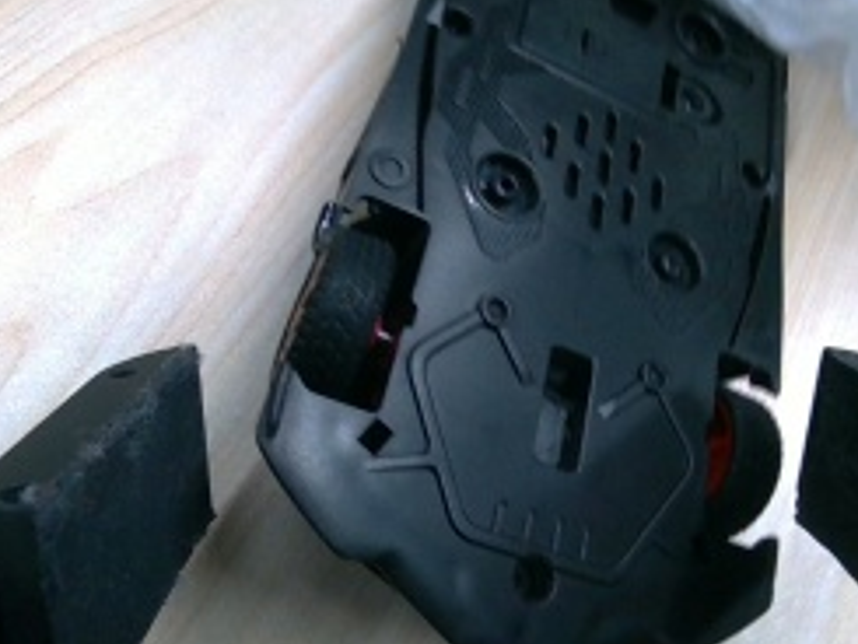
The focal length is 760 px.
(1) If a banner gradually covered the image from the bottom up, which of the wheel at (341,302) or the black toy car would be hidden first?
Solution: The black toy car.
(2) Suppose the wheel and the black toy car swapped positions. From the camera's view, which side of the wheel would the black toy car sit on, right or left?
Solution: Left.
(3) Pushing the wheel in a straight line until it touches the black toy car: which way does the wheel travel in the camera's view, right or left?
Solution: Right.
